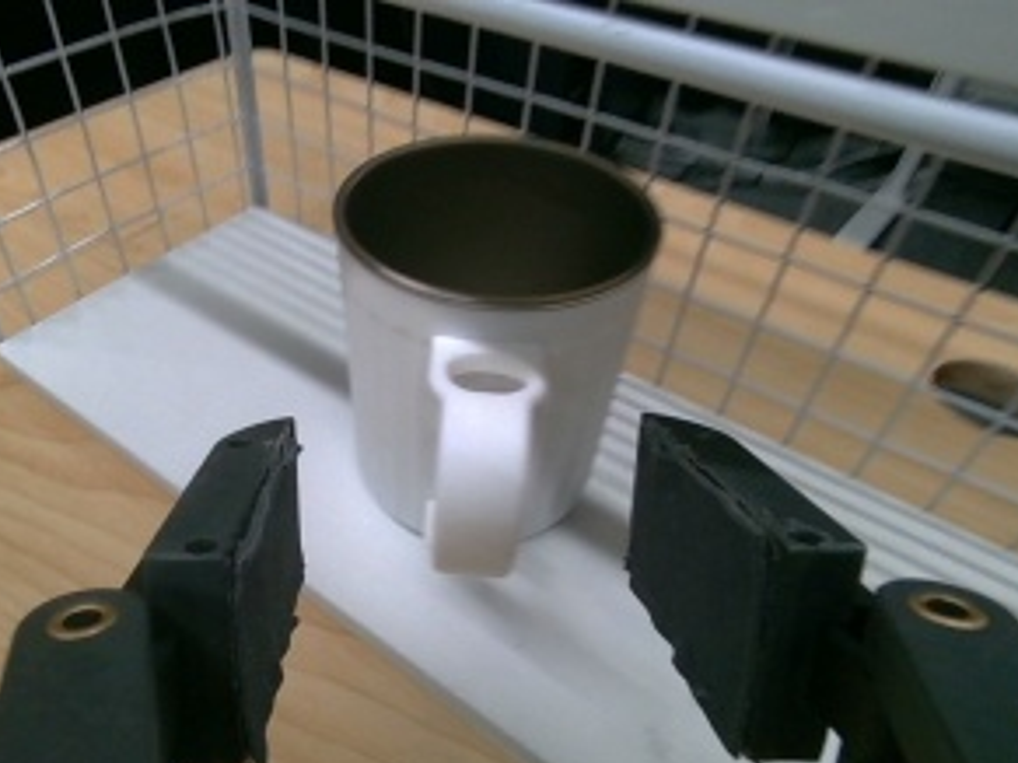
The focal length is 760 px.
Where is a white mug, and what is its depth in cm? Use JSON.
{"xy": [495, 229], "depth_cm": 25.3}
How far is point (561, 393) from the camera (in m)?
0.193
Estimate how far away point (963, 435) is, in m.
0.307
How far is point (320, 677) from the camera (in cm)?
23.4
